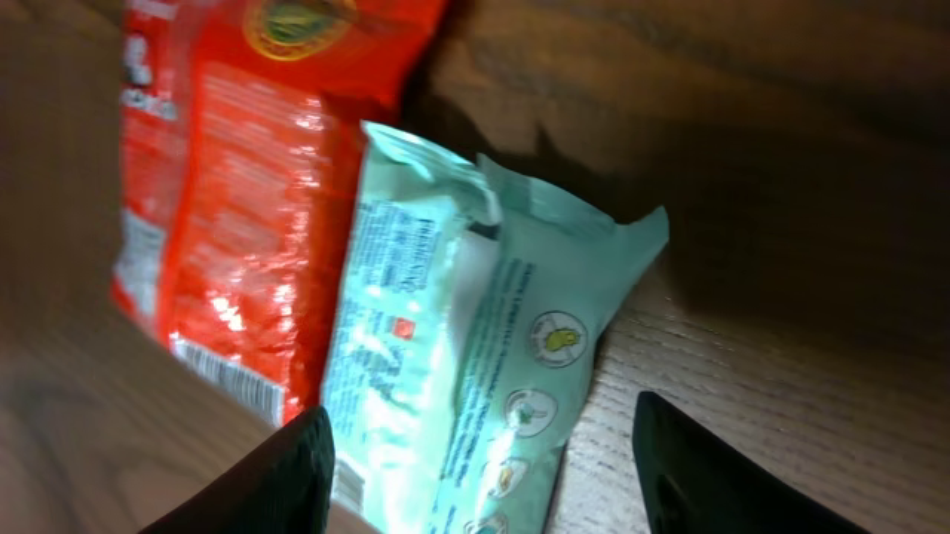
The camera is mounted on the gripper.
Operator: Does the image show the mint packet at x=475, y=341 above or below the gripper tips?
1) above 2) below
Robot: 1) above
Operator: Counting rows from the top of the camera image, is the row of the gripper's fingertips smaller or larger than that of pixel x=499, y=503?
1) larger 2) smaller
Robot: 2) smaller
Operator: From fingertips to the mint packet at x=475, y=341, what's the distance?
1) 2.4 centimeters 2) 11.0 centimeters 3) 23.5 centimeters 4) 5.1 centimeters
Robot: 1) 2.4 centimeters
